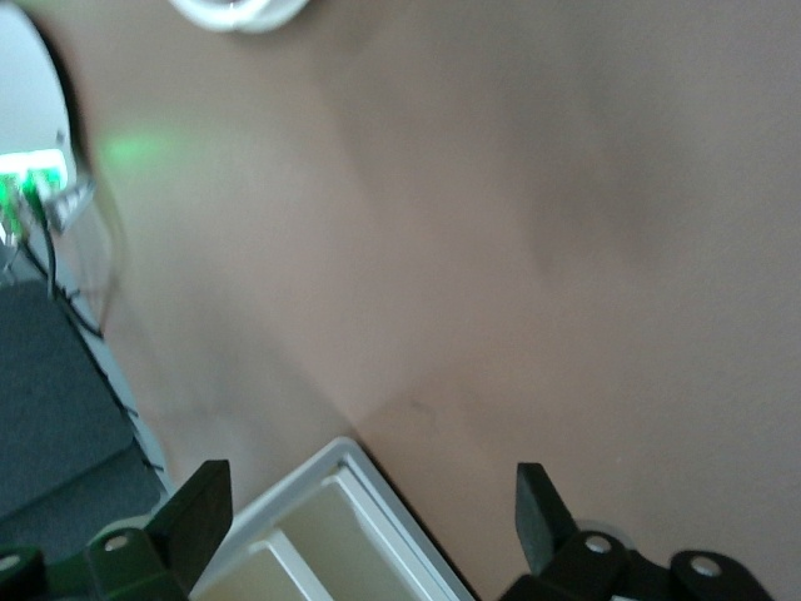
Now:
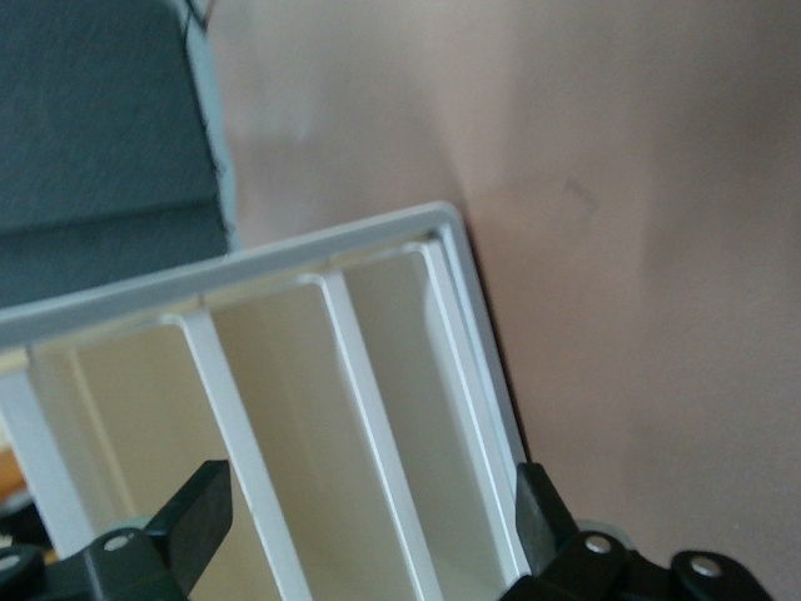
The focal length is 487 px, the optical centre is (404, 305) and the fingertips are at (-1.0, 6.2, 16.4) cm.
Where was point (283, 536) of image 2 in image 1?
out of view
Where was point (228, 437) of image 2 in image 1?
out of view
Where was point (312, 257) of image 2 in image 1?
[255, 531]
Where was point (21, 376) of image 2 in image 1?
out of view
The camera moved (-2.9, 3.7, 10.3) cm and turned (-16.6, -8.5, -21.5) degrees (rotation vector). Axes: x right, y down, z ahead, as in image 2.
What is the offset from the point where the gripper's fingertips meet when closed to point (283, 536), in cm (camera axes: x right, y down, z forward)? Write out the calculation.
Same point in image 1: out of view, so can't triangulate
Depth by eye ≈ 21.3 cm
Right of the camera = (x − centre x) × depth ÷ focal length = (283 − 404) × 21.3 ÷ 487 = -5.3 cm
Down from the camera = (y − centre y) × depth ÷ focal length = (536 − 305) × 21.3 ÷ 487 = 10.1 cm
From the fingertips = (right, down, depth) − fingertips = (-5.3, 10.1, 21.3) − (-1.0, 6.2, 16.4) = (-4.3, 3.9, 4.9) cm
Between the fingers? no
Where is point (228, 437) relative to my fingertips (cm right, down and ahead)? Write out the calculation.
Same point in image 1: out of view, so can't triangulate
Depth by eye ≈ 20.4 cm
Right of the camera = (x − centre x) × depth ÷ focal length = (228 − 404) × 20.4 ÷ 487 = -7.4 cm
Down from the camera = (y − centre y) × depth ÷ focal length = (437 − 305) × 20.4 ÷ 487 = 5.5 cm
From the fingertips = (right, down, depth) − fingertips = (-7.4, 5.5, 20.4) − (-1.0, 6.2, 16.4) = (-6.4, -0.7, 4.0) cm
Between the fingers? no
